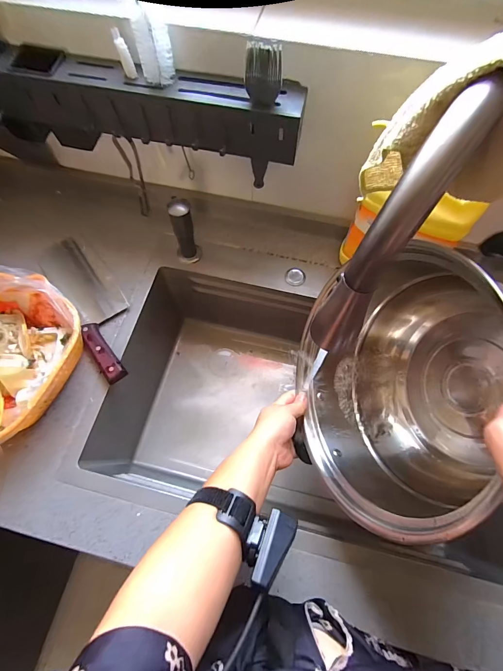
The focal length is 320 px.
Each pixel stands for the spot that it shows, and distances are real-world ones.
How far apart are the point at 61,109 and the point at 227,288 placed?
367 mm

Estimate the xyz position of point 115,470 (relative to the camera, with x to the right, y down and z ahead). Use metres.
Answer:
(-0.245, 0.244, 0.582)

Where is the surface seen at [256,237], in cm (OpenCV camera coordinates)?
(0.9, -19.1, 62.9)

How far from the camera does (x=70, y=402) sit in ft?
1.624

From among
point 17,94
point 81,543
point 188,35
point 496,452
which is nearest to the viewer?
point 496,452

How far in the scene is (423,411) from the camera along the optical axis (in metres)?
0.472

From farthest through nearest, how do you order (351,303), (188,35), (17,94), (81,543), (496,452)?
(17,94) > (81,543) > (188,35) > (351,303) > (496,452)

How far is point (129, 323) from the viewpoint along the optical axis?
0.555 m

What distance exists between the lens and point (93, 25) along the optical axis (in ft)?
1.382

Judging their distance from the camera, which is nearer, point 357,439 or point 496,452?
point 496,452

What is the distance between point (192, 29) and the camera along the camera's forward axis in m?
0.380

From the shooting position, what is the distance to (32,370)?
18.48 inches

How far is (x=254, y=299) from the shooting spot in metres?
0.623

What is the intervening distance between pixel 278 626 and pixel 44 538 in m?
0.317

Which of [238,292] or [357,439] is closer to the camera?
[357,439]

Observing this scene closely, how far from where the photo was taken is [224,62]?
1.343 ft

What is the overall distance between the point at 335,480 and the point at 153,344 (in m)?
0.421

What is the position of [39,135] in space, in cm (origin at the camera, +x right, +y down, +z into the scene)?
(-37.3, -35.2, 56.6)

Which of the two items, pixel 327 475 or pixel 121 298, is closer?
pixel 327 475

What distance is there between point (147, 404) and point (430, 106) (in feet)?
2.112

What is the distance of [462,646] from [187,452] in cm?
49.5

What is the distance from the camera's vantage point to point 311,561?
42.4cm

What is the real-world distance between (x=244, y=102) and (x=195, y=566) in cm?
50.6
